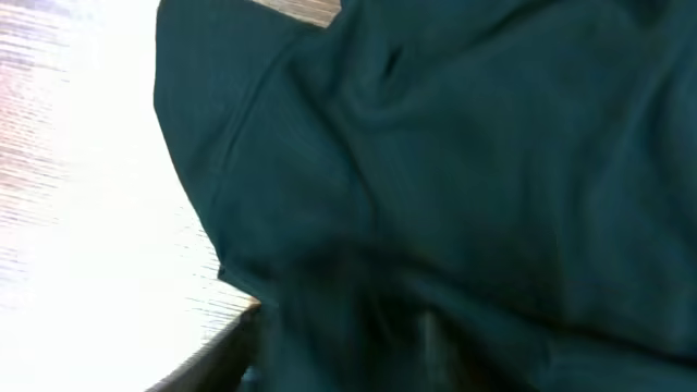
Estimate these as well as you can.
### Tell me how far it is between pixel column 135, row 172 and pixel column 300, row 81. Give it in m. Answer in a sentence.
The distance from pixel column 135, row 172 to pixel column 300, row 81 is 0.101 meters.

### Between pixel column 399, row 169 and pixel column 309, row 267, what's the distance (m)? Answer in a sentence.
The distance of pixel column 399, row 169 from pixel column 309, row 267 is about 0.069 meters.

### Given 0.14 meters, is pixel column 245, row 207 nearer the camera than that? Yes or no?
No.

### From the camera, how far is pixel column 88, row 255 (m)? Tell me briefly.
The depth of pixel column 88, row 255 is 0.192 meters.

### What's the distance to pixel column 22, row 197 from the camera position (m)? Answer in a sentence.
From where the picture was taken, pixel column 22, row 197 is about 0.185 meters away.

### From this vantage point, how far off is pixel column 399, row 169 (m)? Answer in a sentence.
The distance between the lens and pixel column 399, row 169 is 0.185 meters.

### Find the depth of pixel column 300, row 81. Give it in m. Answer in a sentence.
Judging by eye, pixel column 300, row 81 is 0.171 meters from the camera.

